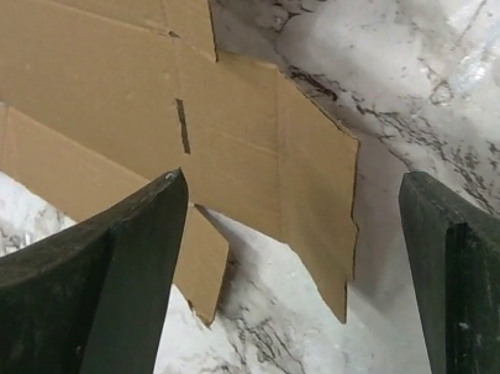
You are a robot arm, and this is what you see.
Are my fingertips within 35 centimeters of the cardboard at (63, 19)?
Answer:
yes
